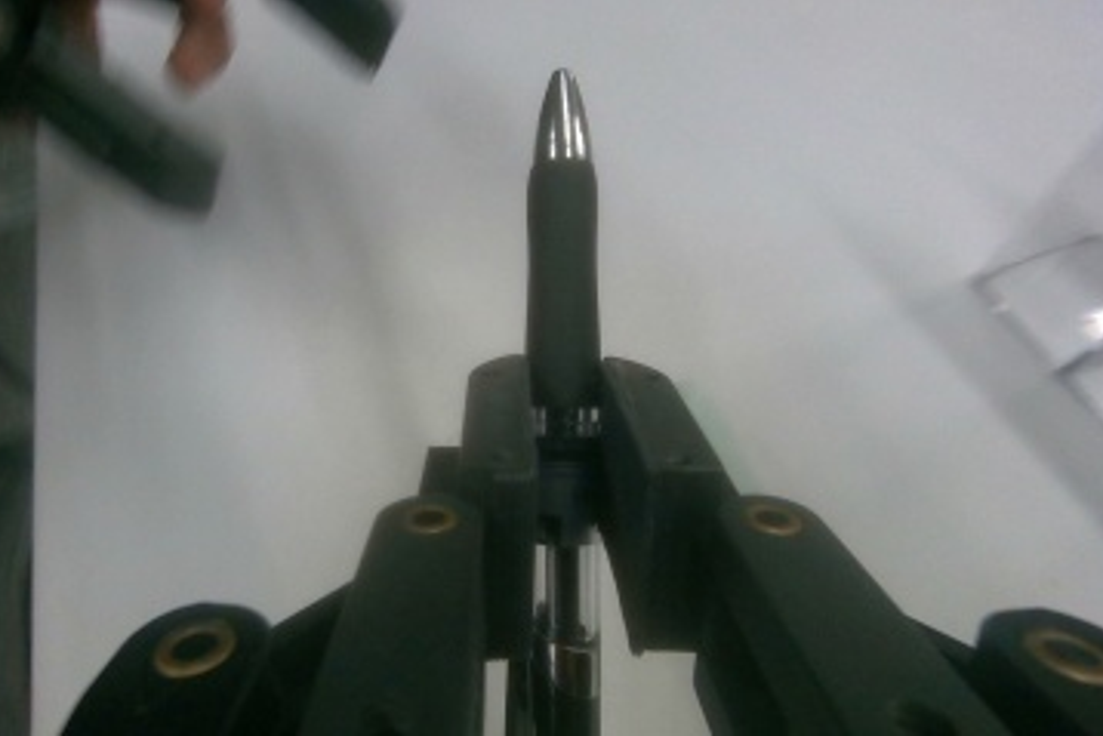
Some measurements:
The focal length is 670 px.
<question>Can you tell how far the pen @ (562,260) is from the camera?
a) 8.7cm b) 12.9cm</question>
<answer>a</answer>
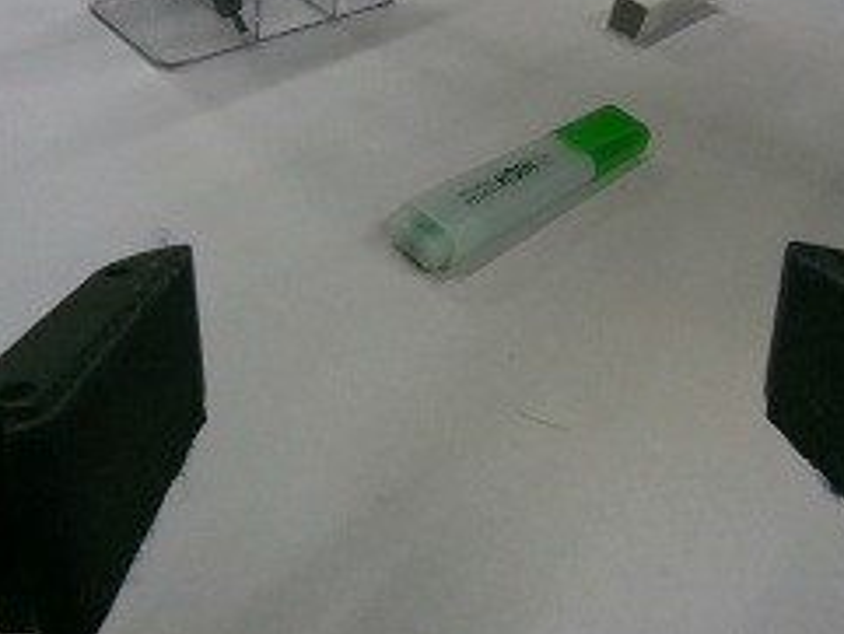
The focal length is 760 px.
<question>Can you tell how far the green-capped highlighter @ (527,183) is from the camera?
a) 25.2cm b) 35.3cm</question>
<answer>a</answer>
